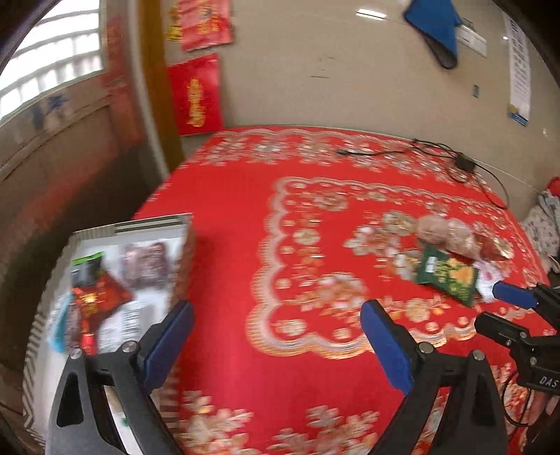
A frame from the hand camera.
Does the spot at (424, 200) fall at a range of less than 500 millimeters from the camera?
Yep

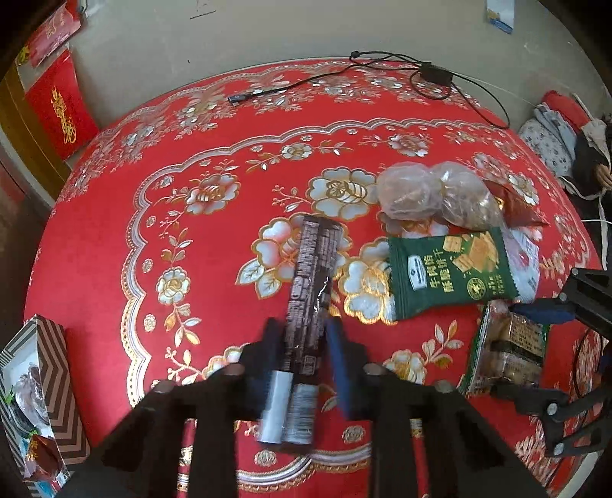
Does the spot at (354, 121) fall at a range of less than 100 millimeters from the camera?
Nope

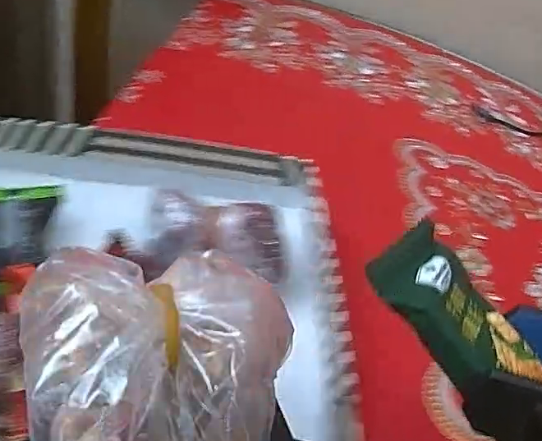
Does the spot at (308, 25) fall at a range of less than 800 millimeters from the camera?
Yep

